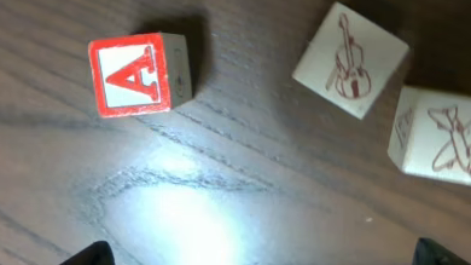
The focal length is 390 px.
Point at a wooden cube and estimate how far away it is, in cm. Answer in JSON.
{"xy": [140, 65], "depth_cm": 14.6}
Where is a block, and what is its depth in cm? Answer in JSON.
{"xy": [354, 53], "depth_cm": 13.6}
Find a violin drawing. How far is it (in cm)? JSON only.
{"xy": [349, 76], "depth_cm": 13.8}
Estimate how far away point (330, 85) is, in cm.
14.0
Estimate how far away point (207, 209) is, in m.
0.19
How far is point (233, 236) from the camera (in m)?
0.19
